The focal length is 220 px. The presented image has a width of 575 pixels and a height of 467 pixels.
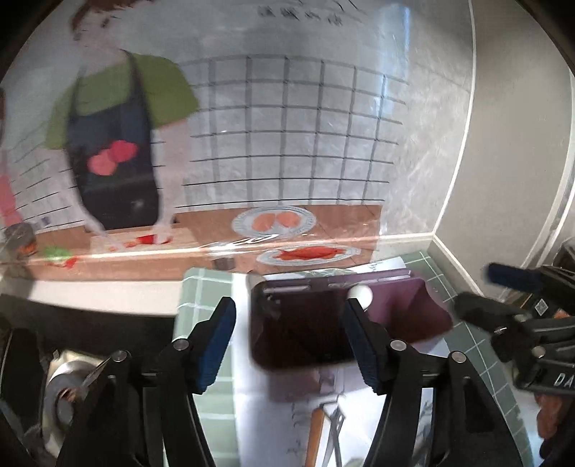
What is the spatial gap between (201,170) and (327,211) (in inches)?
7.17

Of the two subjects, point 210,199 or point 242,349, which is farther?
point 210,199

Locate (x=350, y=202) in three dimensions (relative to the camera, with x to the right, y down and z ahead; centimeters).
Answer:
(9.0, -5.9, 31.0)

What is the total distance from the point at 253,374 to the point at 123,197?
29.1cm

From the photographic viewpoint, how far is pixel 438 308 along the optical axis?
7.17 inches

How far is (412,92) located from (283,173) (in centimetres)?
21.7

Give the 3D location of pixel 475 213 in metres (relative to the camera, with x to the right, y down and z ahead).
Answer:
(0.311, -0.049, 0.268)

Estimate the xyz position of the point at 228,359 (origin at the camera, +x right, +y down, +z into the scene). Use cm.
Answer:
(-7.3, 14.2, 23.4)

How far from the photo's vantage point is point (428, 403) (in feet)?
0.592

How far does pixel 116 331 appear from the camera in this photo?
235 millimetres

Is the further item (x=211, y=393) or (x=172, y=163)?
(x=172, y=163)

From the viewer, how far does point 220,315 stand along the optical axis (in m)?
0.100

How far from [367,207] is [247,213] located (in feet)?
0.589

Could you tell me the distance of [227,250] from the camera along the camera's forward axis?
320mm

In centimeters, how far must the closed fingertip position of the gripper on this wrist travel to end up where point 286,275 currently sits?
21.8

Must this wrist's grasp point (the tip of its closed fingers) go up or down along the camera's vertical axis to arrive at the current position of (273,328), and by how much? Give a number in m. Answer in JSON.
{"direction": "down", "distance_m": 0.039}

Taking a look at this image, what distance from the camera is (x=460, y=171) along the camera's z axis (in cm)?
28.9

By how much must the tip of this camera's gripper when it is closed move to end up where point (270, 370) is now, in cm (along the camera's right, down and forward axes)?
(-1.3, 5.5, 0.7)

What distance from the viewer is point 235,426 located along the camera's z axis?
0.559 feet

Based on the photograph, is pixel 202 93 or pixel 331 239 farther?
pixel 331 239

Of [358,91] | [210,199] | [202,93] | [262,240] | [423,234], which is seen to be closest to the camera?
[202,93]

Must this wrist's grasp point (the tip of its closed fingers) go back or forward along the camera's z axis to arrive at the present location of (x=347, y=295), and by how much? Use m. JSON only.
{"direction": "forward", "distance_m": 0.078}

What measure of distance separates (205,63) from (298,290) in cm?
26.1

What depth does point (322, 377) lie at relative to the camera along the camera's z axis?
0.225m

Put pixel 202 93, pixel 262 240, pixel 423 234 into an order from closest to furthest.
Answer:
pixel 202 93
pixel 262 240
pixel 423 234

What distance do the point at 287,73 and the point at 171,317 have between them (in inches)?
13.63

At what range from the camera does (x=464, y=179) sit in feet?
0.928
